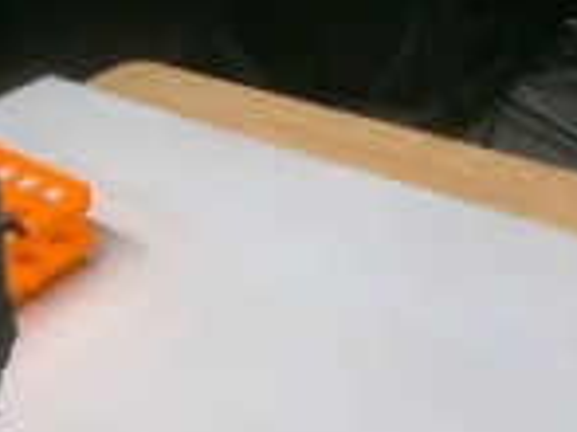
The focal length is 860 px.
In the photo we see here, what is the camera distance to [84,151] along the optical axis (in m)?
0.605

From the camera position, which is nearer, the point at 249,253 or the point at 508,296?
the point at 508,296

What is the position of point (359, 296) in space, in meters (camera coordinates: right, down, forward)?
(0.036, 0.041, 0.446)

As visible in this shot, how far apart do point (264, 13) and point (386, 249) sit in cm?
135.5

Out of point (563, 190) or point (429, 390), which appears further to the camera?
point (563, 190)

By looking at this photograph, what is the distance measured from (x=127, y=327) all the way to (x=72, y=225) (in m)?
0.076

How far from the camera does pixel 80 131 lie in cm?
63.5

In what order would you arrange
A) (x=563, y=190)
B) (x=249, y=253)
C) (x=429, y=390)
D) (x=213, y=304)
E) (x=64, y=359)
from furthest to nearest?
1. (x=563, y=190)
2. (x=249, y=253)
3. (x=213, y=304)
4. (x=64, y=359)
5. (x=429, y=390)

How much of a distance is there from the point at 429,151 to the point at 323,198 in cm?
11.6

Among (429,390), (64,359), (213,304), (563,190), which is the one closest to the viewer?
(429,390)

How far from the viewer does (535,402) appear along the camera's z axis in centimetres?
37.8

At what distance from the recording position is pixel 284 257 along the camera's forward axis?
18.98 inches

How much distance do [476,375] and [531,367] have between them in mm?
26

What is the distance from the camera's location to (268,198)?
21.02 inches

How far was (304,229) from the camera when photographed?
50.3cm

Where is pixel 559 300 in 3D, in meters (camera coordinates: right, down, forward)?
(0.135, 0.042, 0.433)

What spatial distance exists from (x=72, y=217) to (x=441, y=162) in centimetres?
26.3

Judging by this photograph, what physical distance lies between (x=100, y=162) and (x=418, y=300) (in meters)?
0.259

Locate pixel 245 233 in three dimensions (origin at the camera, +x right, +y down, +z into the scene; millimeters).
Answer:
(-26, 10, 502)

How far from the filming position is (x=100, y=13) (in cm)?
147.7

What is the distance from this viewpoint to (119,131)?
0.630 metres

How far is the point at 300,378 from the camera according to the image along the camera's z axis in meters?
0.400
